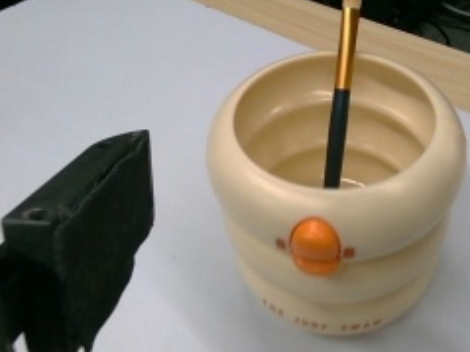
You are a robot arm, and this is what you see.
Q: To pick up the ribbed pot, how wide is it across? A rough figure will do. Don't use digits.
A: one hundred five millimetres
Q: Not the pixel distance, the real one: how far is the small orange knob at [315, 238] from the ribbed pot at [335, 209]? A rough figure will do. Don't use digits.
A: eleven millimetres
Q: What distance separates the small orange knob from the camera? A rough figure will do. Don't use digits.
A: one hundred thirty-seven millimetres
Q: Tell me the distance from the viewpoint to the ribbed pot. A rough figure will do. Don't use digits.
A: one hundred thirty-eight millimetres
